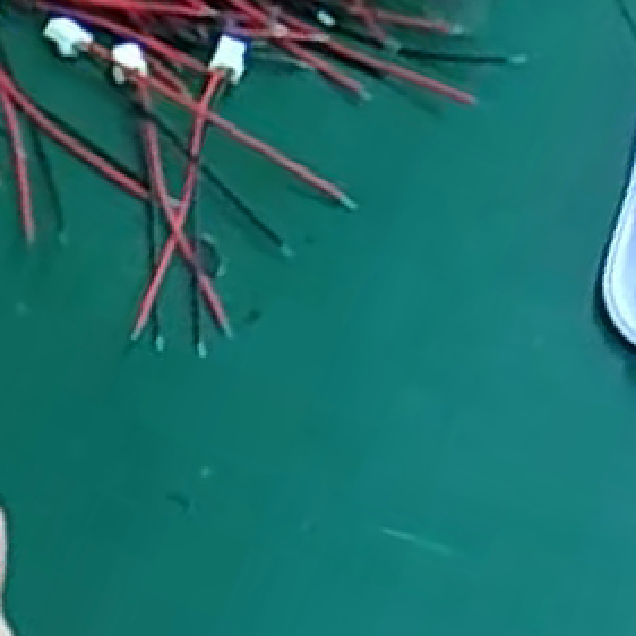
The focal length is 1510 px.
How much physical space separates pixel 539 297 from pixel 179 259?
6.4 cm

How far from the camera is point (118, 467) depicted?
0.25 meters

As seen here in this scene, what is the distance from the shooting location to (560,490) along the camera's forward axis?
245 millimetres

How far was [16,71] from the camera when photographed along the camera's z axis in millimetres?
299

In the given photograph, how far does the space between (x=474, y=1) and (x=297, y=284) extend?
3.18 inches

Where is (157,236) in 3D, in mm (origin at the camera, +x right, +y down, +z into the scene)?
(-29, -14, 277)

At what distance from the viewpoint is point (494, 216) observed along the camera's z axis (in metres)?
0.28

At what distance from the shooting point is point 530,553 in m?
0.24

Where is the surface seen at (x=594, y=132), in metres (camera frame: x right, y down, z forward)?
(0.053, -0.035, 0.288)

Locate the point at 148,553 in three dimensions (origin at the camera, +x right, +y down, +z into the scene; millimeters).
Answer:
(-27, 37, 242)

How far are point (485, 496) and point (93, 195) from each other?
0.09 metres

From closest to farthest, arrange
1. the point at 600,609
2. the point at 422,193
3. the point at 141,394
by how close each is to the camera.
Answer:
the point at 600,609, the point at 141,394, the point at 422,193

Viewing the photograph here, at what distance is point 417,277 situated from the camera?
0.890ft

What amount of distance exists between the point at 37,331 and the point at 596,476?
0.10 metres

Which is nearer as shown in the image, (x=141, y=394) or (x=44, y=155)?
(x=141, y=394)

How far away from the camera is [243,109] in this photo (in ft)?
0.96

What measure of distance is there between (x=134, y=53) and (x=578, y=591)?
0.14 meters

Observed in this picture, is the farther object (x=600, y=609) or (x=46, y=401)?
(x=46, y=401)

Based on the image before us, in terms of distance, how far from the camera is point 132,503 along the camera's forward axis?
0.25 metres

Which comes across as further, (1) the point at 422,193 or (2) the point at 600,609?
(1) the point at 422,193

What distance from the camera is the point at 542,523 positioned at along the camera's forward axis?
0.792 feet

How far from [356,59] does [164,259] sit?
6.1 centimetres

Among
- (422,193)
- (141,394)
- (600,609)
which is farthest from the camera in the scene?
(422,193)
